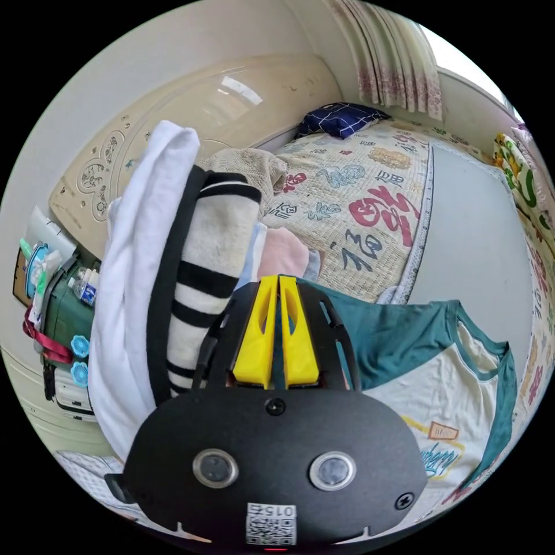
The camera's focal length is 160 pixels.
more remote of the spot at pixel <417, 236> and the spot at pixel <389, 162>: spot at pixel <389, 162>
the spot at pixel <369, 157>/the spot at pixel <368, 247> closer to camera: spot at pixel <368, 247>
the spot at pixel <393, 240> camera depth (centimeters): 35.1
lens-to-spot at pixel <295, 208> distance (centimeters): 51.6
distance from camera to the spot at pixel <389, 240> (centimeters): 35.6
